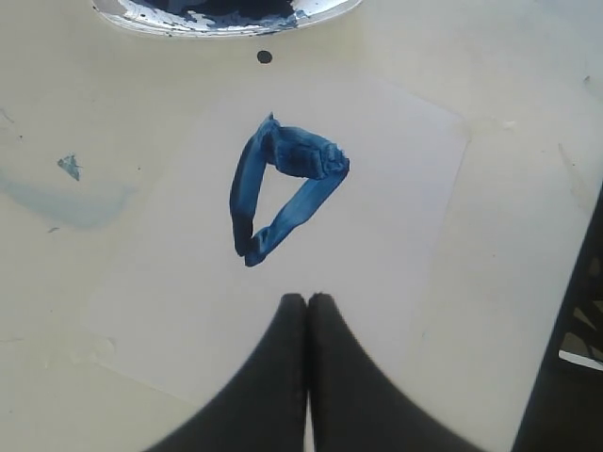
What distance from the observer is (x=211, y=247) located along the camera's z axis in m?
0.326

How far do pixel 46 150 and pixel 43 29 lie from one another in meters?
0.103

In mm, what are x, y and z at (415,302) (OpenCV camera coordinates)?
(85, 72, 343)

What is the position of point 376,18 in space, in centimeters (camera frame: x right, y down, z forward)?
(7.0, -17.1, 42.6)

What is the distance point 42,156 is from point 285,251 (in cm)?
18.0

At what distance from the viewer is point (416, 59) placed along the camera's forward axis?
419mm

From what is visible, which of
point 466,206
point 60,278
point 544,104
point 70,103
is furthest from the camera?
point 544,104

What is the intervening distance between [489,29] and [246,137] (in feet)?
0.882

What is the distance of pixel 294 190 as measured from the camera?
0.348 meters

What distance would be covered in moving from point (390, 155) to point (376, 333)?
14.2cm

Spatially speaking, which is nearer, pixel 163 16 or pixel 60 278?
pixel 60 278

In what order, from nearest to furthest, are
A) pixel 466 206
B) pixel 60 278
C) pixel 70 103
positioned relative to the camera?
pixel 60 278, pixel 70 103, pixel 466 206

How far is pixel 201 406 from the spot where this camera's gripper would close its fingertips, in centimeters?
20.5

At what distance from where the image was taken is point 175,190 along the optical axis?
33.3cm

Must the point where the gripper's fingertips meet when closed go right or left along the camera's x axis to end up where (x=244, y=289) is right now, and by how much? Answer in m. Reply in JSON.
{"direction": "left", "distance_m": 0.040}

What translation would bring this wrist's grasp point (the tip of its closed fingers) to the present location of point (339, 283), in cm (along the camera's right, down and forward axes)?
(2.7, 2.6, 21.7)

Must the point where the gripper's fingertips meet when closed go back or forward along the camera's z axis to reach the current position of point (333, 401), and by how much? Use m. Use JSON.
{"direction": "back", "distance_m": 0.048}

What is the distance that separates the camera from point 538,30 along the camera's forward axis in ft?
1.518

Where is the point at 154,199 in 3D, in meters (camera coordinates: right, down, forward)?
(-0.102, -0.004, 0.328)

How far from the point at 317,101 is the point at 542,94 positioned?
21.8 centimetres

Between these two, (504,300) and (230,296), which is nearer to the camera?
(230,296)

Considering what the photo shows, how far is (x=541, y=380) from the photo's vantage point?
13.46 inches

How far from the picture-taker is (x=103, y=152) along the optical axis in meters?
0.332

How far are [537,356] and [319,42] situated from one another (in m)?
0.304

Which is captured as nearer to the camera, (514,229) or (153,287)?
(153,287)

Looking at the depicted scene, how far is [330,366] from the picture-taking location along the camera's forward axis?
8.3 centimetres

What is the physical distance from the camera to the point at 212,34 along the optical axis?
0.375m
